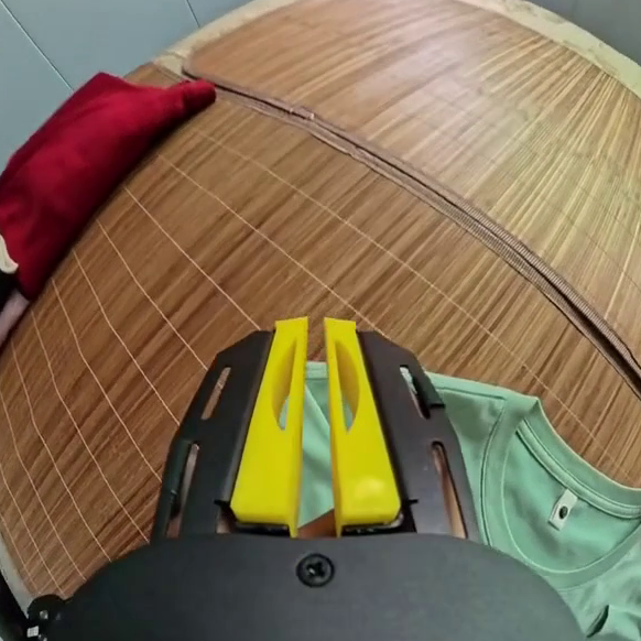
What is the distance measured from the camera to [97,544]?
0.253 m

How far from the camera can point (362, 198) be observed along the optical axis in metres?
0.326

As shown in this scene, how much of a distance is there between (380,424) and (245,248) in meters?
0.295

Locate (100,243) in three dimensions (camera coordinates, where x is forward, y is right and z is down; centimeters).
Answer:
(38.3, -32.7, -11.7)

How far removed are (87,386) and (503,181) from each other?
1.881ft

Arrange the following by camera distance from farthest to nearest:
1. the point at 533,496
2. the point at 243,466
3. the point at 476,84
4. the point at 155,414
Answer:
the point at 476,84
the point at 155,414
the point at 533,496
the point at 243,466

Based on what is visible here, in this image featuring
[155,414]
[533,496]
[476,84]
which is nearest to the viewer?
[533,496]

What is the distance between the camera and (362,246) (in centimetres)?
31.0

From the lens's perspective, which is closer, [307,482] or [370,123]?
[307,482]

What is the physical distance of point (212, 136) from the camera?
0.401 metres

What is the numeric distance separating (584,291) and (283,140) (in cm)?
41.2

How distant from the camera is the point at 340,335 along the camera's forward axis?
112mm

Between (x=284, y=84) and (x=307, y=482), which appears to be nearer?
(x=307, y=482)

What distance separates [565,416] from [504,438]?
0.077 meters

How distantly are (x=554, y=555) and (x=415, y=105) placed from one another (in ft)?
1.869

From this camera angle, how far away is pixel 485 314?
0.271 metres

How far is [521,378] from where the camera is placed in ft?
0.817

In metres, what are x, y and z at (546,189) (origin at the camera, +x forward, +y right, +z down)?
(0.302, 0.281, -0.166)

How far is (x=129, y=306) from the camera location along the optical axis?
0.339 meters

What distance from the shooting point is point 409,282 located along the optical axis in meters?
0.292

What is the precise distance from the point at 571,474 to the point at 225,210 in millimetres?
477

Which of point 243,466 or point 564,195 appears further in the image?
point 564,195

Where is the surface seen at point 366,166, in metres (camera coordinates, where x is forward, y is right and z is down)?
(0.339, 0.054, -0.183)
